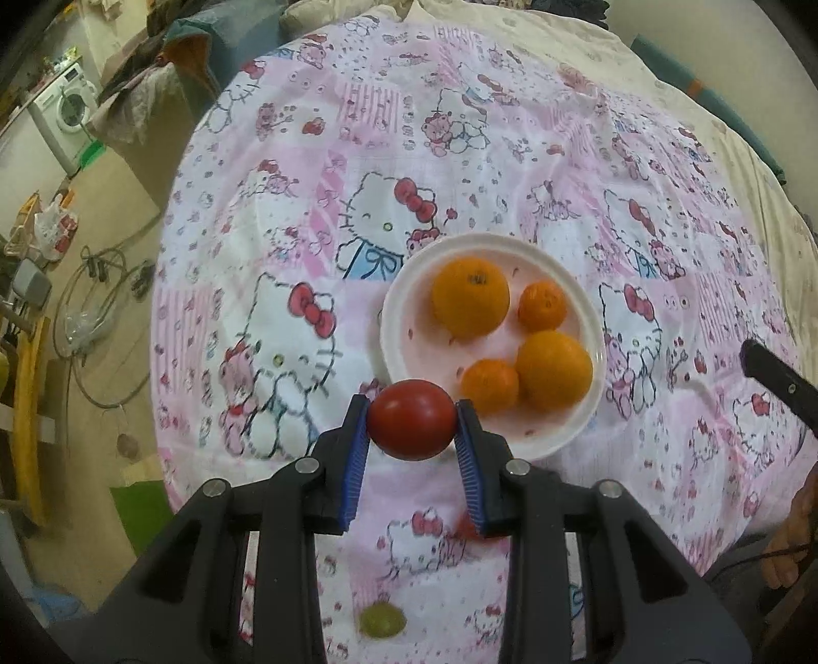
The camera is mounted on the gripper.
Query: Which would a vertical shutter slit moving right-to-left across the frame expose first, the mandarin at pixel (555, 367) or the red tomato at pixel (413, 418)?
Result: The mandarin.
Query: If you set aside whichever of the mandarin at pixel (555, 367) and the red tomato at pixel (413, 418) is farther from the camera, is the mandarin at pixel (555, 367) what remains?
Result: No.
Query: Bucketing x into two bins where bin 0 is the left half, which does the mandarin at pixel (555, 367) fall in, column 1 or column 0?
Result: Column 1.
